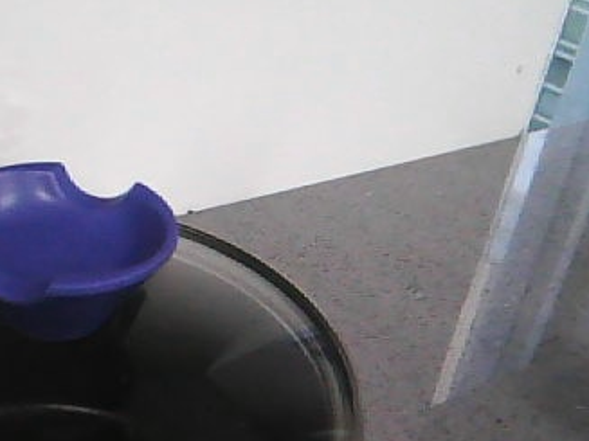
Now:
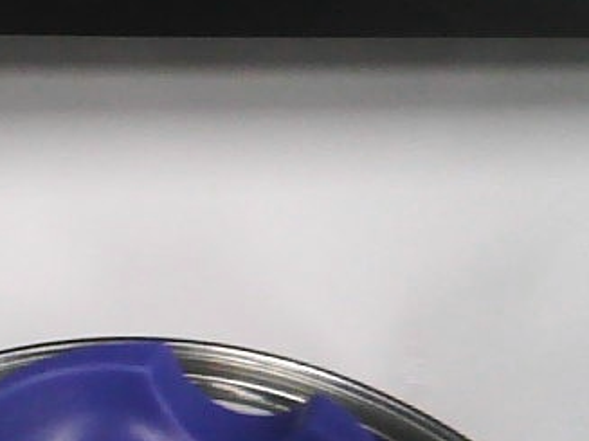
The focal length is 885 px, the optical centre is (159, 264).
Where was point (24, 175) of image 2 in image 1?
out of view
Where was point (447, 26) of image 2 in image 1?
out of view
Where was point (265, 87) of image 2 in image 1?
out of view
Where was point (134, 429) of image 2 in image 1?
moved
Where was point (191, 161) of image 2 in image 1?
out of view
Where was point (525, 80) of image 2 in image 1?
out of view
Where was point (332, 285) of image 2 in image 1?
out of view
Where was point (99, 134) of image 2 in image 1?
out of view
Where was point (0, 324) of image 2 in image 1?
out of view
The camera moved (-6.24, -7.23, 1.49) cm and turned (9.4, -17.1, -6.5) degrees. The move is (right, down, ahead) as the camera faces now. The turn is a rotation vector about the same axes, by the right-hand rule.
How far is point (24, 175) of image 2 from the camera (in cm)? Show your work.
In image 1: out of view, so can't triangulate
Estimated depth ≈ 38.6 cm
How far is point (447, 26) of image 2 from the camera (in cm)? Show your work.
In image 1: out of view, so can't triangulate
Estimated depth ≈ 34.2 cm
